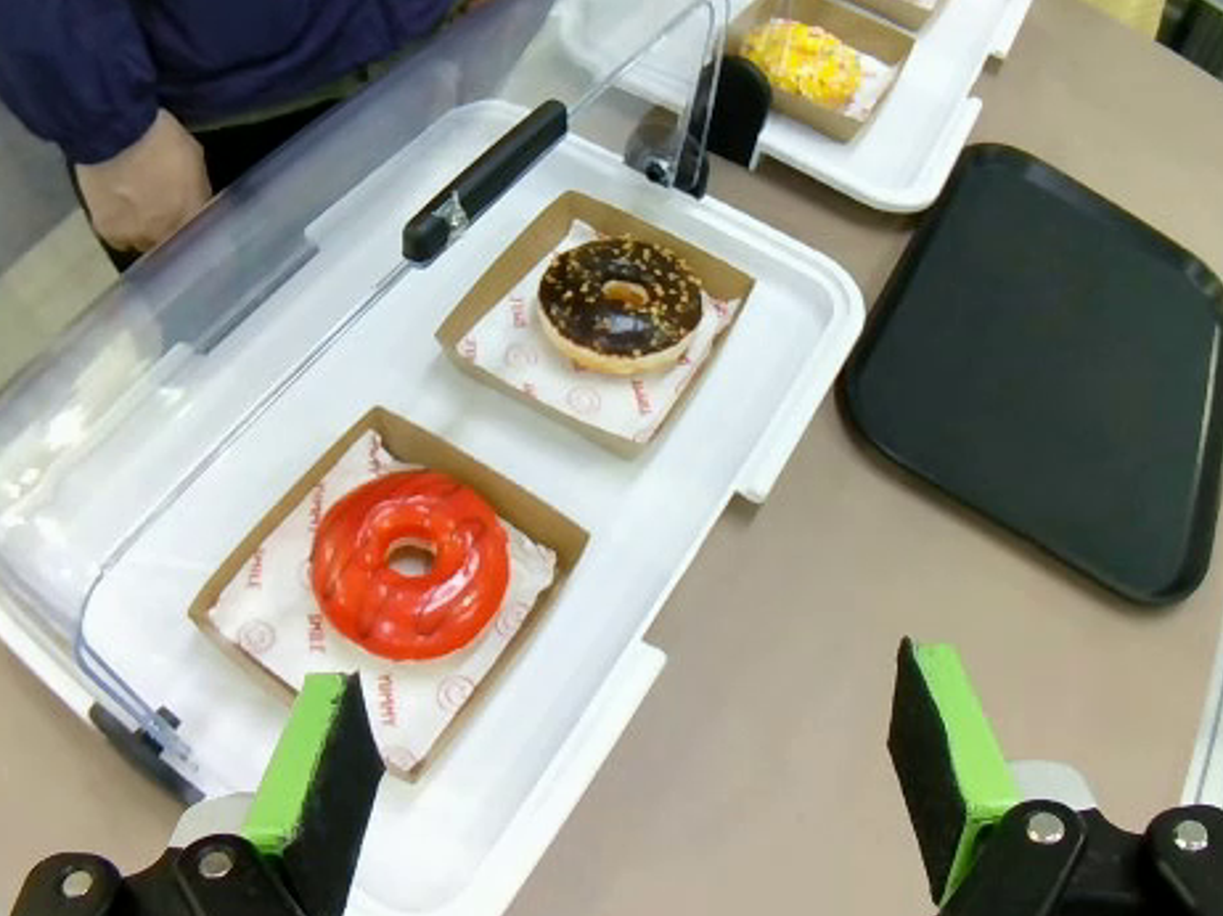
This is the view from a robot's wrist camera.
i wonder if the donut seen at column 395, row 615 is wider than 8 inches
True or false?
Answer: false
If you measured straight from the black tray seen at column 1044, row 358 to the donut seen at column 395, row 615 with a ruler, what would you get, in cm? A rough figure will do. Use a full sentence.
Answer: The straight-line distance between the black tray seen at column 1044, row 358 and the donut seen at column 395, row 615 is 45 centimetres.
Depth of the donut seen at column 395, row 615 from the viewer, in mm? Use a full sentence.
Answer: Along the camera's viewing axis, the donut seen at column 395, row 615 is 405 millimetres out.
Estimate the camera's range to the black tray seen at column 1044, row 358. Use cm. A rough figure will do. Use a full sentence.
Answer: The distance between the lens and the black tray seen at column 1044, row 358 is 58 centimetres.
